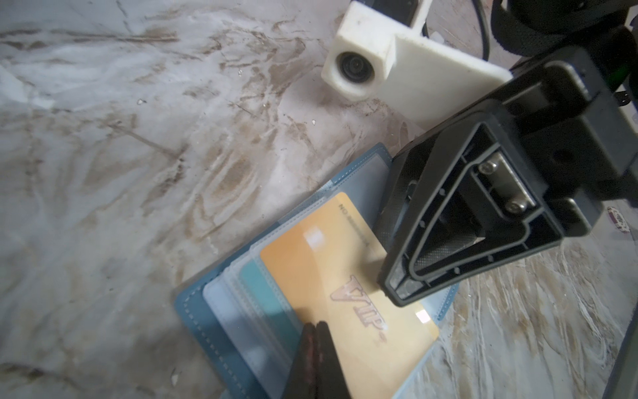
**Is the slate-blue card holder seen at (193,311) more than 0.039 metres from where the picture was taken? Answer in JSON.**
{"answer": true}

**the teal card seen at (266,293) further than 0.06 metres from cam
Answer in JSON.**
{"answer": true}

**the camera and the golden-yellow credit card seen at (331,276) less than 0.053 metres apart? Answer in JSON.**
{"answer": false}

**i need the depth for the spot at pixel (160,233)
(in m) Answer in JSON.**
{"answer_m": 0.103}

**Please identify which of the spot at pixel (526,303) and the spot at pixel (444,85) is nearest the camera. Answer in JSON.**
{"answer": "spot at pixel (444,85)"}

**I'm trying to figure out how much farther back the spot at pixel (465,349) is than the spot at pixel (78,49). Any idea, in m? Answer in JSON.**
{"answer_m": 0.027}

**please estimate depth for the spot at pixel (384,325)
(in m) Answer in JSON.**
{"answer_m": 0.105}

